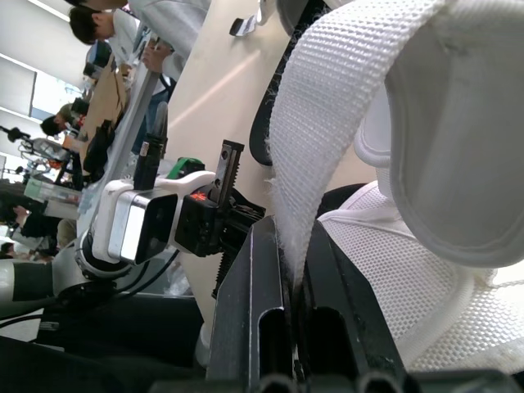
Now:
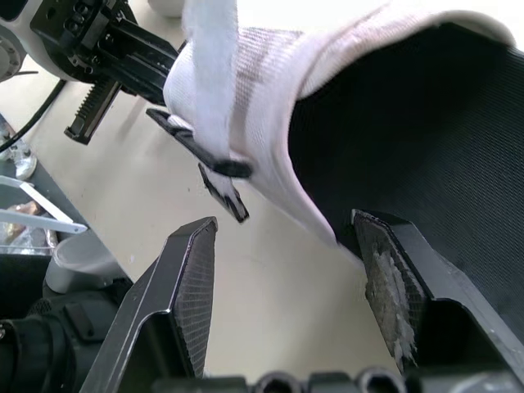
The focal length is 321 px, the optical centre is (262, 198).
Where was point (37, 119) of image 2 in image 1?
hidden
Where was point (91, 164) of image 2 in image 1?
hidden
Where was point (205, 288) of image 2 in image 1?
on the gripper
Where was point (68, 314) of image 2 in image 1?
out of view
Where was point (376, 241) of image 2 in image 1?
on the gripper
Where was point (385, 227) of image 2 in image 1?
on the gripper
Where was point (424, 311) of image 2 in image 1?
on the gripper
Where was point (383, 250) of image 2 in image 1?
on the gripper
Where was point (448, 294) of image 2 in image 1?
on the gripper
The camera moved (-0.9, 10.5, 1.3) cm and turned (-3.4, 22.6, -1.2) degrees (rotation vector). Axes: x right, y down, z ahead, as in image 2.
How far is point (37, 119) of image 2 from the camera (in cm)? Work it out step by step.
In image 1: hidden, so can't triangulate
Depth ≈ 28.9 cm
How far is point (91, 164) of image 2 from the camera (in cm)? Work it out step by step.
In image 1: hidden, so can't triangulate
Depth ≈ 23.3 cm
